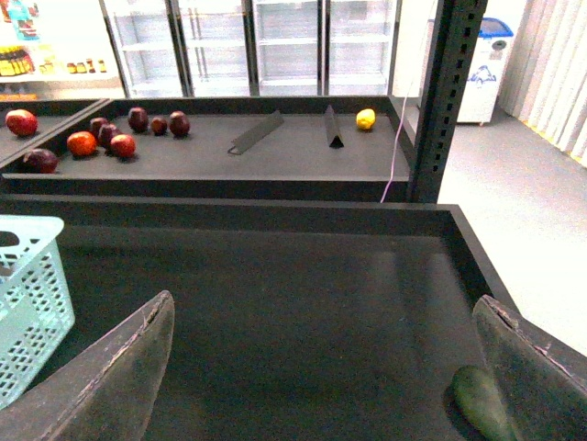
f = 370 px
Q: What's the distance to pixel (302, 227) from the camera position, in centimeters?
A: Somewhere near 82.1 cm.
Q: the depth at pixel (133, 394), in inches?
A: It's about 3.1 in away.
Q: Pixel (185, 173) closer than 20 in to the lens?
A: No.
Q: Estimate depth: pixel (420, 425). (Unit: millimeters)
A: The camera is 459 mm from pixel (420, 425).
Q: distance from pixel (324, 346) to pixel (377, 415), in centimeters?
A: It's about 12.7 cm.
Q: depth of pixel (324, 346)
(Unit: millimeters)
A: Approximately 567 mm.
